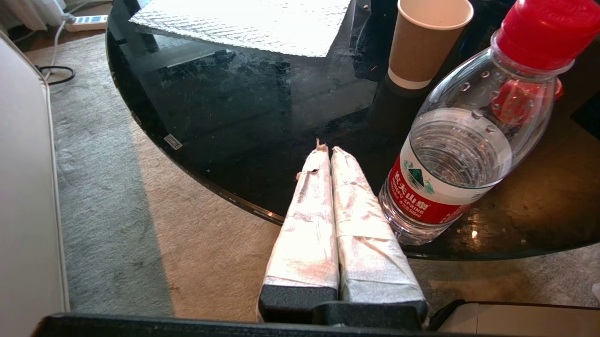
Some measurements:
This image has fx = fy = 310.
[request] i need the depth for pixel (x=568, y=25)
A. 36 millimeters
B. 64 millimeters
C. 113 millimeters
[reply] C. 113 millimeters
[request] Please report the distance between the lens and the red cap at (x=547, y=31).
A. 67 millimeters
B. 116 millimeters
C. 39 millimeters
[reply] B. 116 millimeters
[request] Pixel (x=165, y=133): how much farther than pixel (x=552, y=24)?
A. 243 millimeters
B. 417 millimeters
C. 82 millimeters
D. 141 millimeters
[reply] A. 243 millimeters
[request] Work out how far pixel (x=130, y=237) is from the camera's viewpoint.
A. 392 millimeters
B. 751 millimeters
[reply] B. 751 millimeters
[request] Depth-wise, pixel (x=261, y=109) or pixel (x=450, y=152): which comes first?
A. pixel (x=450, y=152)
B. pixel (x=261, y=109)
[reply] A. pixel (x=450, y=152)
